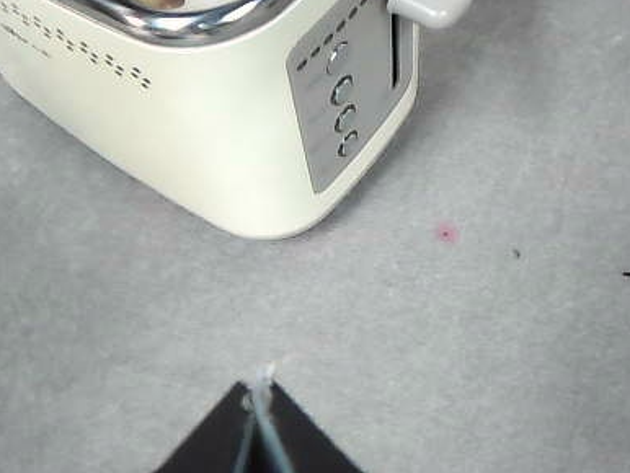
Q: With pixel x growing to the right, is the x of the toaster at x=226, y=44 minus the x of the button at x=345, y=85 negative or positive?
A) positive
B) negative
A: B) negative
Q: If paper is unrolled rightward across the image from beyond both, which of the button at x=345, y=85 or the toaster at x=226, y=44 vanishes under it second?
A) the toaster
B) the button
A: B) the button
